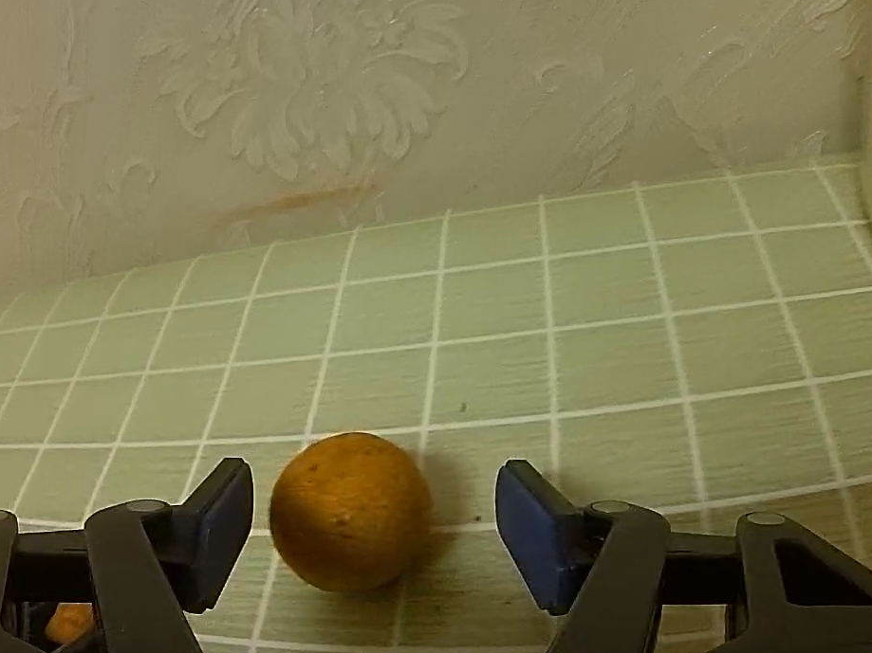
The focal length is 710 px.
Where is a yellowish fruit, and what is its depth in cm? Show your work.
Location: (351, 507)
Edge pixels: (269, 512), (431, 512)
Size in the image = 431 - 269 = 162 px
Actual size: about 3.7 cm
Distance from the camera = focal length * actual size / size in the image = 710 * 3.7 / 162 = 16.2 cm
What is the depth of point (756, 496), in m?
0.151
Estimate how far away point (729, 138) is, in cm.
26.0
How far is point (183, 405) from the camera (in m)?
0.242
